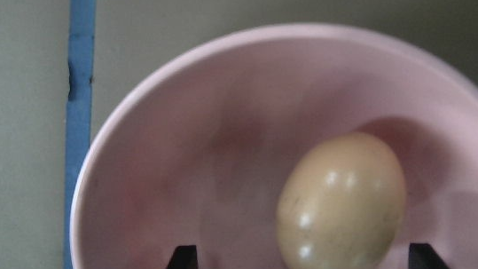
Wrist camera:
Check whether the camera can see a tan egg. yep
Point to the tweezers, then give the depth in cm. I can't spot any tweezers.
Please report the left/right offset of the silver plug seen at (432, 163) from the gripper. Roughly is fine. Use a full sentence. I can't spot any silver plug.
